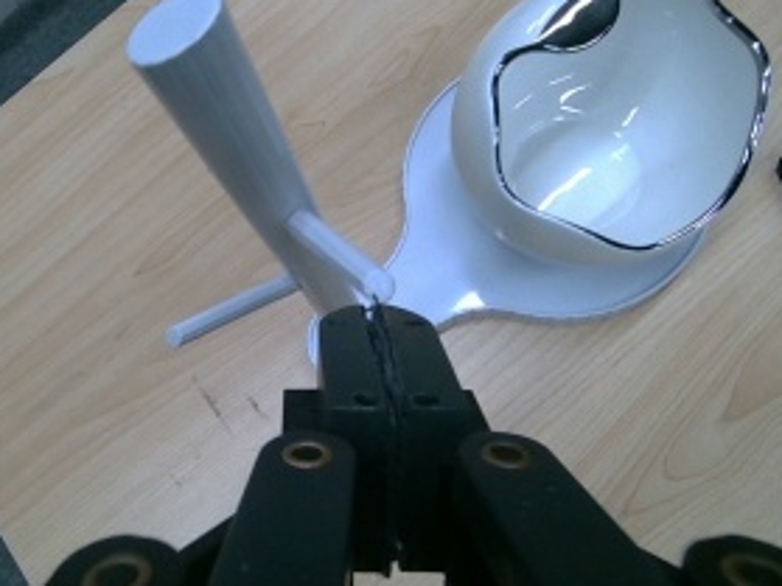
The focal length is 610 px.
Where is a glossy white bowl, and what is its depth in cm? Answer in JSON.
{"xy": [606, 124], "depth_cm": 33.5}
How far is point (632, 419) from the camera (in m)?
0.312
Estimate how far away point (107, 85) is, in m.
0.420
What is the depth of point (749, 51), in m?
0.261
